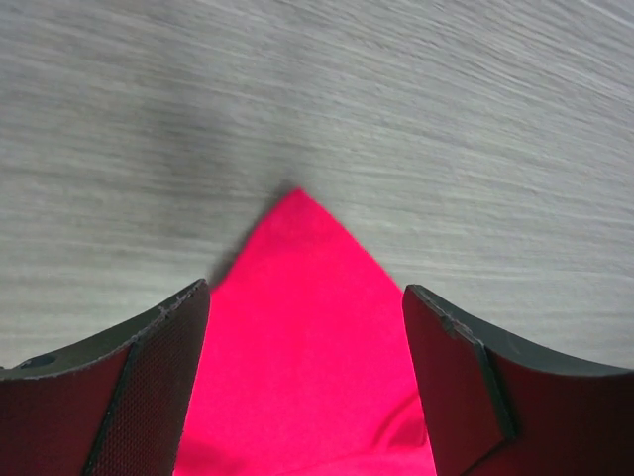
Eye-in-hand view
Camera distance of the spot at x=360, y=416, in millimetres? 242 millimetres
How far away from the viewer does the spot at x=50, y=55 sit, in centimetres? 13.3 centimetres
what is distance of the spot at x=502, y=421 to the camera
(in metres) 0.073 metres
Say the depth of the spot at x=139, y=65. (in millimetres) 144 millimetres
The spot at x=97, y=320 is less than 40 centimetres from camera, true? yep
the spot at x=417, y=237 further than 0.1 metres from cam yep
